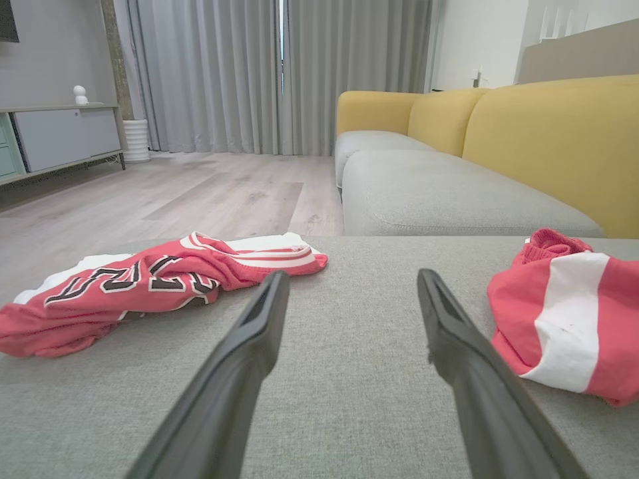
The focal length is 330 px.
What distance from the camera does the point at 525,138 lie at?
108.1 centimetres

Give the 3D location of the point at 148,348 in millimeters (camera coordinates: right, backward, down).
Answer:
(-133, -260, 86)

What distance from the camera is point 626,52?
1.00 meters

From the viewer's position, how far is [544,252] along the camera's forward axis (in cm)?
29.0

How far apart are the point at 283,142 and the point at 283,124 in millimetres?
184

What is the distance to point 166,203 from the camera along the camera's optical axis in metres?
1.96

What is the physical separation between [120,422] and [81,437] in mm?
21

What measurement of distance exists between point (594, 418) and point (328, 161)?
10.914 feet

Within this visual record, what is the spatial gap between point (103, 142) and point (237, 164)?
3.396 feet

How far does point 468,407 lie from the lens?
2.61 inches

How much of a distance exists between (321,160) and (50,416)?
3358 millimetres

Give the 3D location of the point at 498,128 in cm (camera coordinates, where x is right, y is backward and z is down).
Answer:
(73.4, -128.1, -45.8)

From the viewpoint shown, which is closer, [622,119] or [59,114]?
[622,119]

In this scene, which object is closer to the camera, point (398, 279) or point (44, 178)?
point (398, 279)

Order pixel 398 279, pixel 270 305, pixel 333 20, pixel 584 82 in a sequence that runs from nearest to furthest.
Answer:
pixel 270 305 < pixel 398 279 < pixel 584 82 < pixel 333 20

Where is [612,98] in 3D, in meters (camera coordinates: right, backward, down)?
(0.729, -0.733, -0.355)

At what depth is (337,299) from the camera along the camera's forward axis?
0.31 m

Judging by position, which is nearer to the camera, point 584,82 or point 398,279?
point 398,279

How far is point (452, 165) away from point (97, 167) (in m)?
2.94

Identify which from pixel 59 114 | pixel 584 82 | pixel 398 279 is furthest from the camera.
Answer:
pixel 59 114

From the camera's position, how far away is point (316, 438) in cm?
18.8

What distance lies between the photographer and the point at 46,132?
2007mm

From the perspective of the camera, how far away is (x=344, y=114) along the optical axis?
110.74 inches
